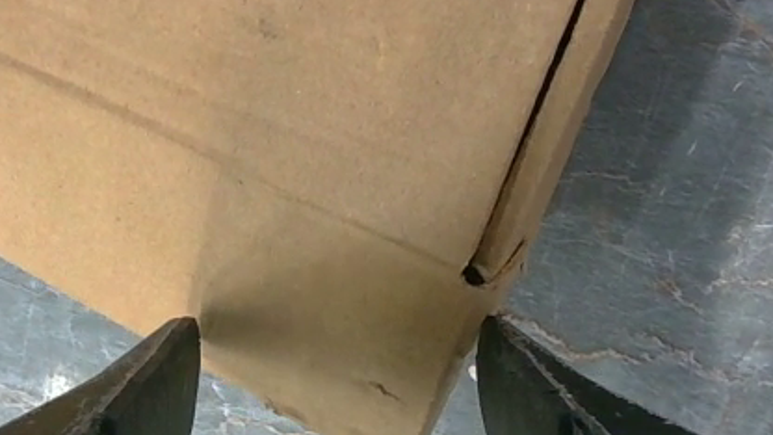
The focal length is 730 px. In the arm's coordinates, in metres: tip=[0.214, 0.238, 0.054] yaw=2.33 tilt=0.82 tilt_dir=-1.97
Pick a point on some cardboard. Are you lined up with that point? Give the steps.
Cardboard: pixel (244, 65)
Going straight down, the gripper lands at: (335, 337)
Offset right in the image ≈ -0.011 m
Offset up in the image ≈ 0.053 m
Image right, in the arm's axes = (cos(yaw), sin(yaw)) = (cos(2.33), sin(2.33)) = (-0.688, 0.725)
Image up, in the arm's axes = (-sin(yaw), cos(yaw)) = (-0.725, -0.688)
Move = offset right × image right + offset up × image up = -0.011 × (-0.688, 0.725) + 0.053 × (-0.725, -0.688) = (-0.031, -0.044) m
Target = tip + move = (0.214, 0.238) + (-0.031, -0.044) = (0.183, 0.194) m
Length of the move = √((-0.031)² + (-0.044)²) = 0.054 m
Lined up (within 0.02 m)? 0.054 ≥ 0.02, so no
